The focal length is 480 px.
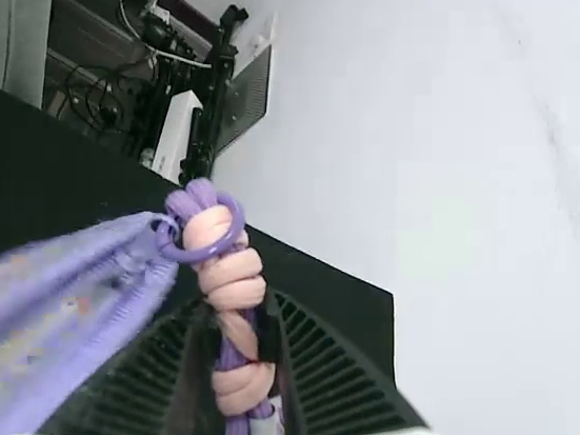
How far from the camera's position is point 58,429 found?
7.8 cm

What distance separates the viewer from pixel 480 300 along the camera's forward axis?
1.771 feet

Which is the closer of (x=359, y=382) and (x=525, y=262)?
(x=359, y=382)

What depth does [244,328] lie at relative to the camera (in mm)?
127

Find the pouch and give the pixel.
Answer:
[43, 304]

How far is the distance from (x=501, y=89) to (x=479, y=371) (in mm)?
367

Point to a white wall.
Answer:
(448,135)

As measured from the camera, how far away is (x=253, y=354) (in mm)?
128

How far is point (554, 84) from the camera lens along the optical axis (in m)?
0.59

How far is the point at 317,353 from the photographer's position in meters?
0.10

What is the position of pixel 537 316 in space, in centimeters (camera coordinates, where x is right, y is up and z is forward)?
(24.9, -10.0, 48.9)

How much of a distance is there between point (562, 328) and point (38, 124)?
0.51m

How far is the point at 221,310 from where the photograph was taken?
126 millimetres

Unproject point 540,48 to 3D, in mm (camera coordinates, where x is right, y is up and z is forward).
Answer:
(319, 214, 623)

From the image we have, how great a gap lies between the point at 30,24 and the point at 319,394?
614 millimetres

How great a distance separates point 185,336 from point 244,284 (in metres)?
0.02

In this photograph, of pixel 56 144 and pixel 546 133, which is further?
pixel 546 133

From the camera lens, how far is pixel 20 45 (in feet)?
1.85

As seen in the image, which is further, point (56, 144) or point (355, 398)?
point (56, 144)
